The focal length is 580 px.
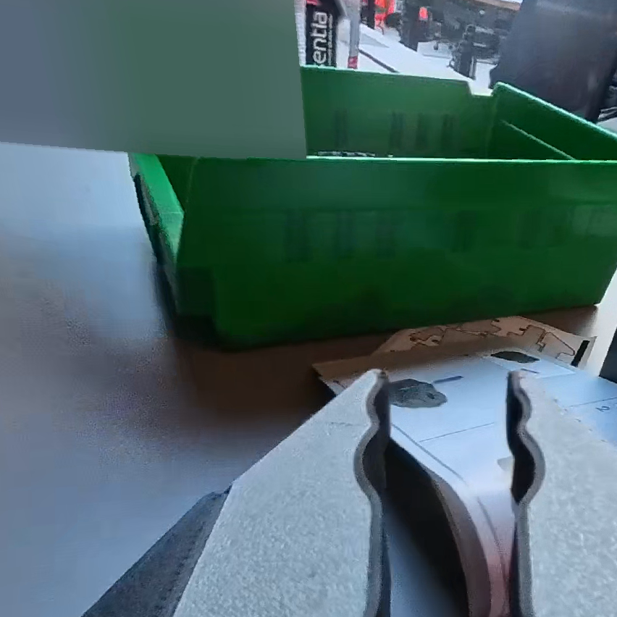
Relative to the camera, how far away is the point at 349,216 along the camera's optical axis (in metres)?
0.303

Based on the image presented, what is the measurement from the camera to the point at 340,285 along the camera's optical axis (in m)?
0.326

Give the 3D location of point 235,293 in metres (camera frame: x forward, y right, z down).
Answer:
(0.312, -0.031, -0.004)

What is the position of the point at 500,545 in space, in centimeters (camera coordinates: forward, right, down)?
(16.3, 5.9, 7.3)

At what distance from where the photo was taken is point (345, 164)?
28.8cm

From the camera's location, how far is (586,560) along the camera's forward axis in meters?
0.070

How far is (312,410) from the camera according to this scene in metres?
0.288

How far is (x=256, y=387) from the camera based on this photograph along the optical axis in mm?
304

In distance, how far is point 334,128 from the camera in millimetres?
495

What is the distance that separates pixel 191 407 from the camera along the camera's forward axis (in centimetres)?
29.0

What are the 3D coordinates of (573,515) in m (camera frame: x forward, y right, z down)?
(0.079, 0.040, 0.031)

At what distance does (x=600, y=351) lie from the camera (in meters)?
0.343
